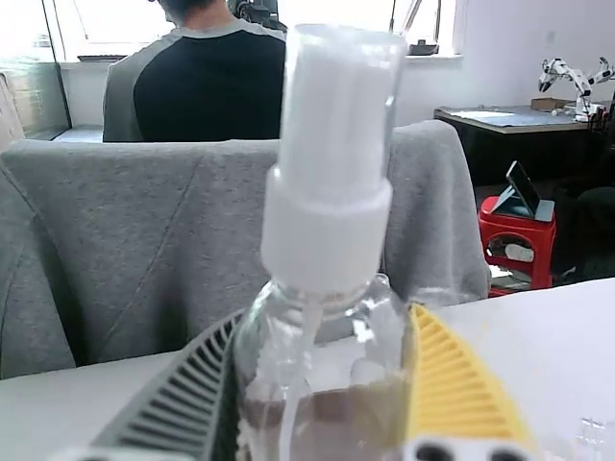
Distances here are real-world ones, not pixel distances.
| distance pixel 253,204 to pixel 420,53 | 106 in |
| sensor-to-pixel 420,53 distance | 108 in |
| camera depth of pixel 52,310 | 17 in |
